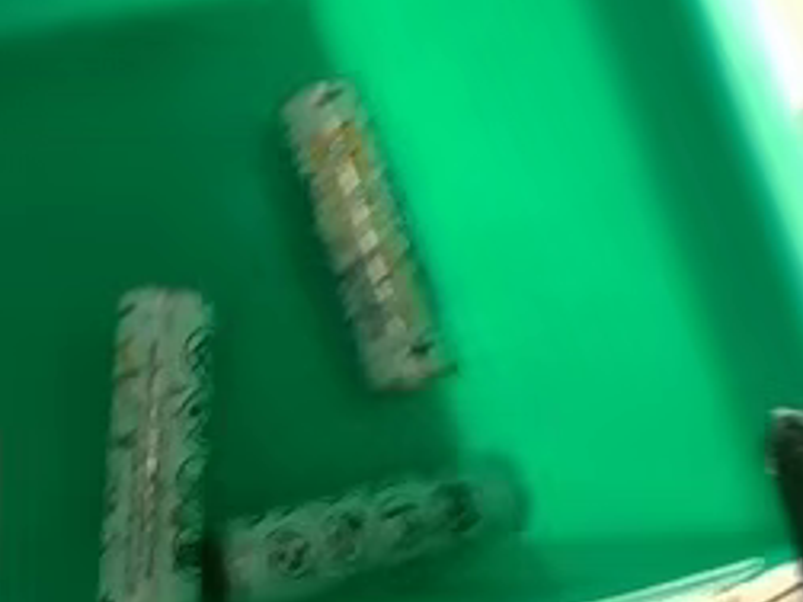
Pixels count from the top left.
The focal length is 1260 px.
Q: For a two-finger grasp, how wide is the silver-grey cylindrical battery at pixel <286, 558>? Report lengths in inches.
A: 0.5 inches.
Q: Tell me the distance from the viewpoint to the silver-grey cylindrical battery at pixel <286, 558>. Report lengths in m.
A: 0.183 metres.
